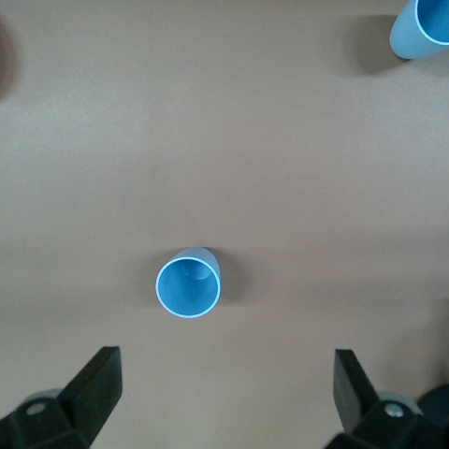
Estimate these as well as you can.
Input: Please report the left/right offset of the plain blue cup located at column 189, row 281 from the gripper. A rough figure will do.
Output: 8 centimetres left
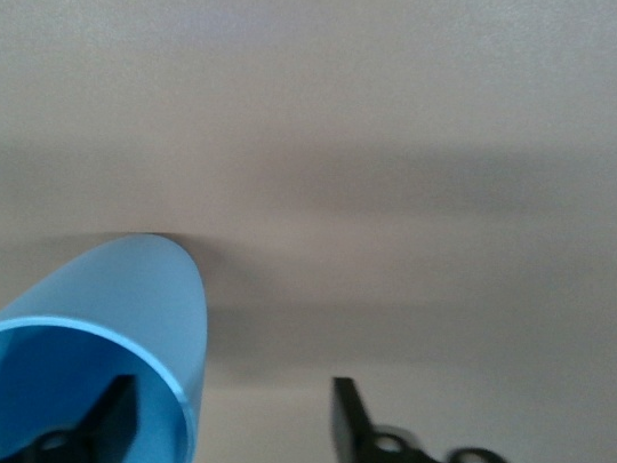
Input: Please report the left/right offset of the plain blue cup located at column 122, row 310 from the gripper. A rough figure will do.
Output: 3 centimetres left
